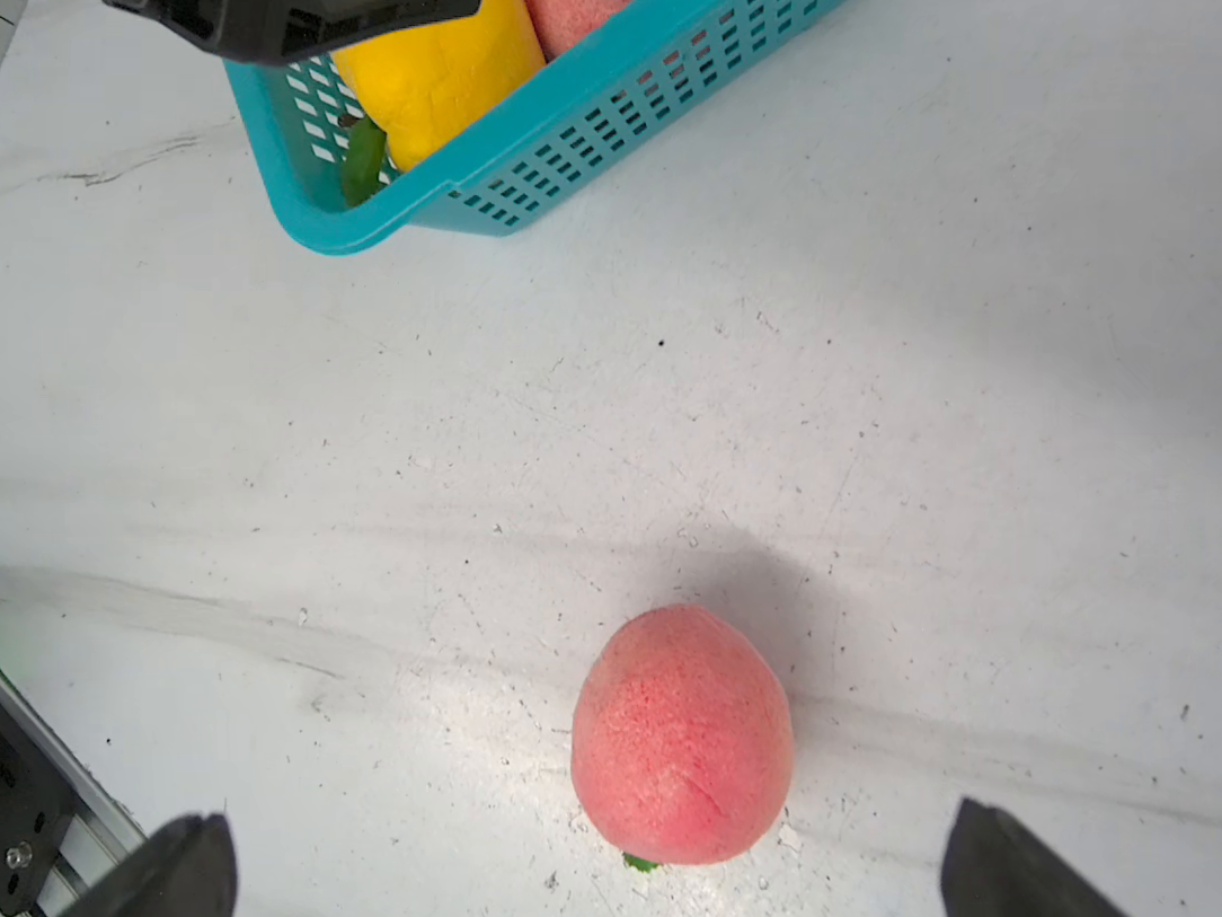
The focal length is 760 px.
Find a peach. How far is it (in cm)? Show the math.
Location: (681, 724)
Edge pixels: (574, 728), (791, 740)
Apparent size = √((791 − 574)² + (740 − 728)²) = 217 px
Physical size ≈ 6.7 cm
Depth = focal length × physical size / apparent size = 760 × 6.7 / 217 = 23.5 cm
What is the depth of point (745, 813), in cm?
22.3
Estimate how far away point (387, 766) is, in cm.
33.2
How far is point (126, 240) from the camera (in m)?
0.445
